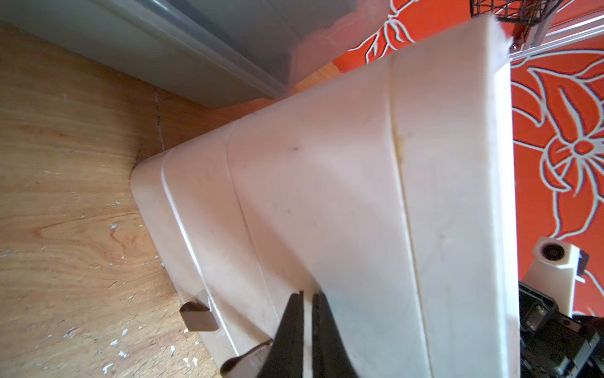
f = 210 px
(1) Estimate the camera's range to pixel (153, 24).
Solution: 0.124 metres
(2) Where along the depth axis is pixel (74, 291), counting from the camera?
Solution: 0.160 metres
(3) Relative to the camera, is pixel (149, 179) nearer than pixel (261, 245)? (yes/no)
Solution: no
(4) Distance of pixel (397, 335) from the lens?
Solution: 0.079 metres
